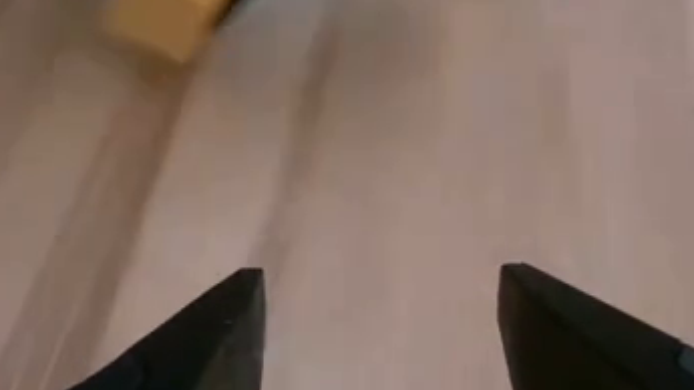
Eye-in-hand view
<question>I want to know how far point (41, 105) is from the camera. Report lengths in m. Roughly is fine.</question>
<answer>Roughly 0.21 m</answer>
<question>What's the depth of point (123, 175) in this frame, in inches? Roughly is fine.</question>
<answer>Roughly 8 in</answer>
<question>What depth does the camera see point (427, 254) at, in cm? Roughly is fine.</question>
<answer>Roughly 24 cm</answer>
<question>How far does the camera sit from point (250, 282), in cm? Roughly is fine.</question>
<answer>Roughly 10 cm</answer>
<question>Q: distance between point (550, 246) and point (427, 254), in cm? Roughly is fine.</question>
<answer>Roughly 5 cm</answer>
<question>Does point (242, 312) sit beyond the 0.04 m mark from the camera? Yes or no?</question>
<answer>Yes</answer>
